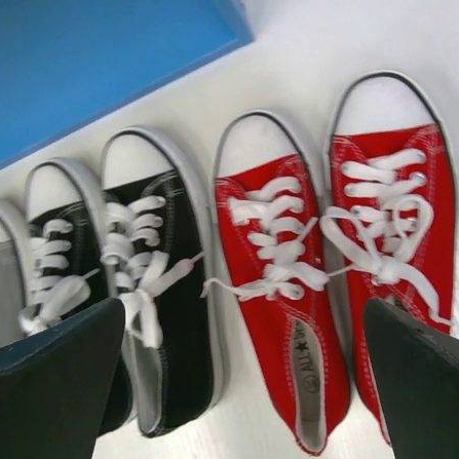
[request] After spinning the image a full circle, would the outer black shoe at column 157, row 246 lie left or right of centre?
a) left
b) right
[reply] a
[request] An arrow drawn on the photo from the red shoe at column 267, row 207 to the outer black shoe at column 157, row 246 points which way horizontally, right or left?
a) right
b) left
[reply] b
